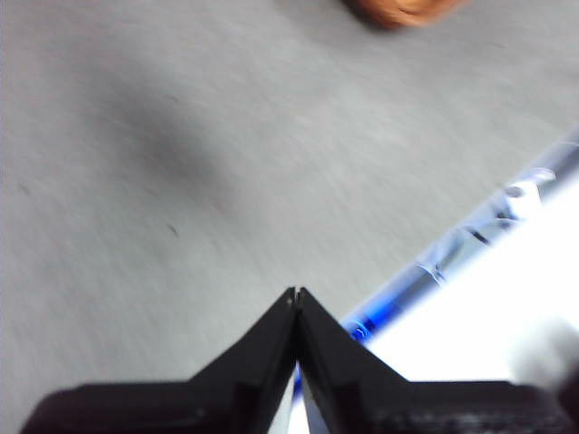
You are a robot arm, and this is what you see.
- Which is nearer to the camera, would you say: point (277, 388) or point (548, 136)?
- Point (277, 388).
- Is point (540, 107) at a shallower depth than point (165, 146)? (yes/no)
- No.
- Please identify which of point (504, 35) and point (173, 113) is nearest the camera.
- Point (173, 113).
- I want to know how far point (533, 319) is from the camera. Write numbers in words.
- Thirty-eight centimetres.
